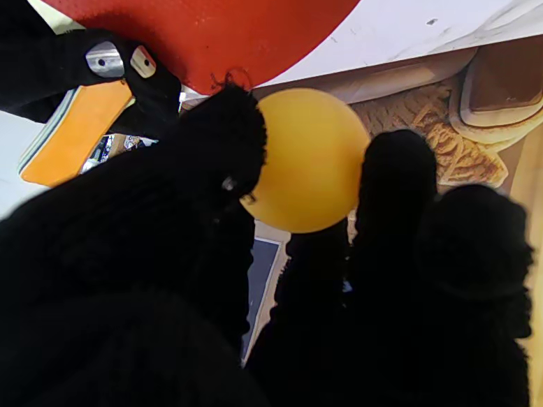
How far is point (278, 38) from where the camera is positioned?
0.548 ft

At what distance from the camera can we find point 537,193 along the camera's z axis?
417mm

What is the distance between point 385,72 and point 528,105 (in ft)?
0.666

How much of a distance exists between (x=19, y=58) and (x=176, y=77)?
0.212ft

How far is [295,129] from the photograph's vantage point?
0.110 metres

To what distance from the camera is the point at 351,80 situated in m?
0.628

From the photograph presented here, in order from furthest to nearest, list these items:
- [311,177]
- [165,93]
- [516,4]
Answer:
[516,4] → [165,93] → [311,177]

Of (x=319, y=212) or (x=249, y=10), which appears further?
(x=249, y=10)

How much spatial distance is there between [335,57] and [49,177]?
1.342ft

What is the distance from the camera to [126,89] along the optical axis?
6.87 inches

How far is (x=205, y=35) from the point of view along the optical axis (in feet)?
0.532

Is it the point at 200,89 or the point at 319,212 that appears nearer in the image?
the point at 319,212

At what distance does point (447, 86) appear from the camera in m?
0.542

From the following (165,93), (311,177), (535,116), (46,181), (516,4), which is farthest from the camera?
(535,116)

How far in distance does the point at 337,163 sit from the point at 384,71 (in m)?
0.532

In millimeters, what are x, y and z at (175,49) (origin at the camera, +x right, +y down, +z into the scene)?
(-43, -68, 167)

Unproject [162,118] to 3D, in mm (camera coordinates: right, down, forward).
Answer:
(-54, -43, 189)

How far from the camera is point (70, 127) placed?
0.191m

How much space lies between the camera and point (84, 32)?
15.2cm

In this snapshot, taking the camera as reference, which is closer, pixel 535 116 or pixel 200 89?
pixel 200 89

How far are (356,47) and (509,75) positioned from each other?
7.62 inches

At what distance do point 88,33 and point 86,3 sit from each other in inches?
0.44

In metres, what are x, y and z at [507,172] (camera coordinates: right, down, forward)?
(0.272, -0.036, 0.444)
